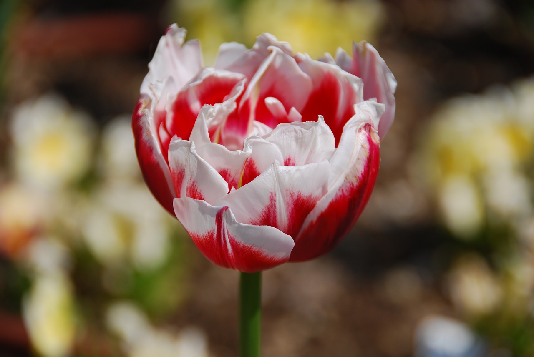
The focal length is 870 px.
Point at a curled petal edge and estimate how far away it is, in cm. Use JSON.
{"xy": [232, 237], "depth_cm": 22.8}
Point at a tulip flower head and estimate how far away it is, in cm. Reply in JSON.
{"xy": [263, 146], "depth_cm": 23.0}
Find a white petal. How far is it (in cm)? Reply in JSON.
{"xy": [280, 196], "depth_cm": 22.8}
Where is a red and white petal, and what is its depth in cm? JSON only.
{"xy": [343, 186], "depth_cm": 23.0}
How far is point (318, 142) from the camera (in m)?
0.231
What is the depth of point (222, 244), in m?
0.231
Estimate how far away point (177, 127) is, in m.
0.248
